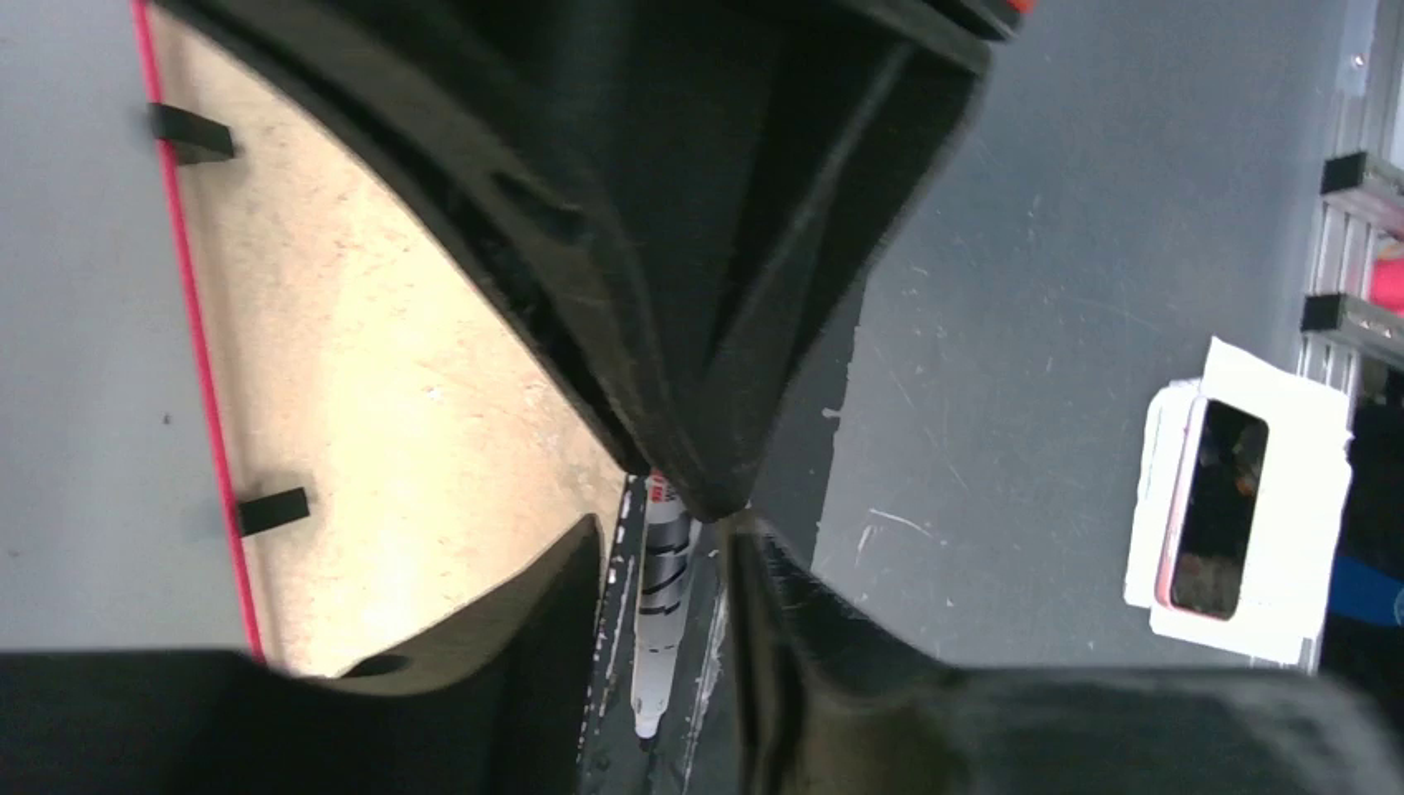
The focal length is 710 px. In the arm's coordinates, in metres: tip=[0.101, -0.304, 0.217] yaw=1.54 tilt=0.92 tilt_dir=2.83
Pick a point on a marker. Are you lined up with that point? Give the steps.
Marker: pixel (669, 529)
Where the gripper would land if lowered vertically: (543, 464)
Error right in the image ≈ -0.008 m, ignoring height (the point only appears right of the landing spot because of the viewpoint)
Error up in the image ≈ 0.003 m
Image right, in the arm's axes = (cos(yaw), sin(yaw)) = (cos(1.54), sin(1.54)) = (0.031, 1.000)
Image up, in the arm's axes = (-sin(yaw), cos(yaw)) = (-1.000, 0.031)
Move = error right · image right + error up · image up = -0.008 · (0.031, 1.000) + 0.003 · (-1.000, 0.031) = (-0.003, -0.008) m
New position = tip + move = (0.101, -0.304) + (-0.003, -0.008) = (0.098, -0.312) m
Length of the move = √((-0.003)² + (-0.008)²) = 0.009 m
Lined up (within 0.02 m)? 0.009 < 0.02, so yes
